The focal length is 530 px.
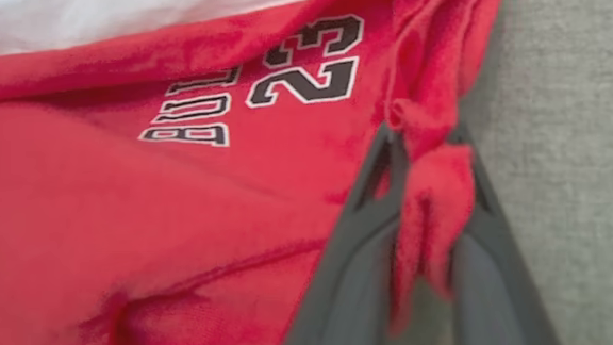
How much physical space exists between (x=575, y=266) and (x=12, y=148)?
14.8 centimetres

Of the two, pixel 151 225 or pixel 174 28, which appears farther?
pixel 174 28

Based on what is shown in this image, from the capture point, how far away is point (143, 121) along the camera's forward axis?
160 millimetres

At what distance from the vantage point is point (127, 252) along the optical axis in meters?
0.126

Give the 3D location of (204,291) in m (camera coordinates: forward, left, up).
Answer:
(0.120, 0.020, -0.024)

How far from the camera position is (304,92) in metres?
0.139

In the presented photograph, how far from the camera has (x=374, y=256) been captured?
7.5cm

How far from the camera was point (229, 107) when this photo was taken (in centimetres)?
14.9

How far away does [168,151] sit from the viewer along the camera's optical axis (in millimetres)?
144

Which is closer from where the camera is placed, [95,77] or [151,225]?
[151,225]

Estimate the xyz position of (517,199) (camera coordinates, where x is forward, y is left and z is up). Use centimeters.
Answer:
(11.0, -4.6, -0.6)

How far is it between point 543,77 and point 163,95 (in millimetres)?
107

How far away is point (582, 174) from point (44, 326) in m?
0.118

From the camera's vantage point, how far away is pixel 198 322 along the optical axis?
0.398ft

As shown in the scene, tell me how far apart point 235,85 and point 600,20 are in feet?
0.332

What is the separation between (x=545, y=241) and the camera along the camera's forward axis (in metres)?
0.103

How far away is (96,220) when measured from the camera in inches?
5.37

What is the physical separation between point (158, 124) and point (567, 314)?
116 mm

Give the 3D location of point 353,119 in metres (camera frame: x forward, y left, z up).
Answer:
(0.128, -0.011, 0.013)
